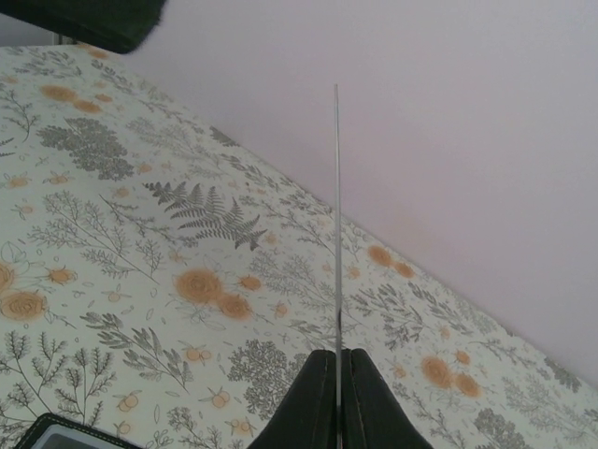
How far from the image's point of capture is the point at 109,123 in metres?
0.567

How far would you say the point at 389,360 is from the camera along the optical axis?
0.432m

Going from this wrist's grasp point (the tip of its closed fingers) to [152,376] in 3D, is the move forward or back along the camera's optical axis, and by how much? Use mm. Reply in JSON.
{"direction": "forward", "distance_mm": 238}

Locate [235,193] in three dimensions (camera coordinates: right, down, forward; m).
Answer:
(-0.084, -0.042, 0.555)

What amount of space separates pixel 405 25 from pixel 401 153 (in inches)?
6.04

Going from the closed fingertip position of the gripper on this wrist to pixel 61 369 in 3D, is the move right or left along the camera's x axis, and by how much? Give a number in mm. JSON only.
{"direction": "left", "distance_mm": 188}

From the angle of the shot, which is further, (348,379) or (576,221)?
(576,221)

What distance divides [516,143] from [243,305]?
14.18 inches

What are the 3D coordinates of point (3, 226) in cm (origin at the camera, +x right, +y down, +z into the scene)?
(-26.8, 0.2, 38.8)

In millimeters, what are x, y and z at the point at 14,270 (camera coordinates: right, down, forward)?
(-240, 39, 360)

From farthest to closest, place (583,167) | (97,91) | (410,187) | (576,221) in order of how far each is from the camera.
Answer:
(97,91) > (410,187) > (576,221) > (583,167)

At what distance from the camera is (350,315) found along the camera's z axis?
461 millimetres

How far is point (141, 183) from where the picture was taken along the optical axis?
0.499m

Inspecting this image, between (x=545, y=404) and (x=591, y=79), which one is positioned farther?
(x=545, y=404)

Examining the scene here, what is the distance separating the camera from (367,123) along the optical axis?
0.531m

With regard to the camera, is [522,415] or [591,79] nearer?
[591,79]

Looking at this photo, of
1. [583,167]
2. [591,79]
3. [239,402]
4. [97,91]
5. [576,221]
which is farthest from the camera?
[97,91]

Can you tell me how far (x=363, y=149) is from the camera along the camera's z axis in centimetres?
55.0

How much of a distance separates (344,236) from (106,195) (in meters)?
0.303

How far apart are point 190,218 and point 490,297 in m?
0.421

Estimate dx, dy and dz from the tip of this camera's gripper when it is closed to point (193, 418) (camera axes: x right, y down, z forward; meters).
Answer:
(-0.092, 0.117, 0.225)

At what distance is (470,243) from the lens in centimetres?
53.0

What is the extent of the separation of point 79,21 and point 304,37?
0.504m

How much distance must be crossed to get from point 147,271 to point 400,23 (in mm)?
390

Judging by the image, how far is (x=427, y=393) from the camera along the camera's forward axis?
0.416 meters

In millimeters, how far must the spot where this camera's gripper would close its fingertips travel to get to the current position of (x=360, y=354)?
11

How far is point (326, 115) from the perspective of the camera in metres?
0.556
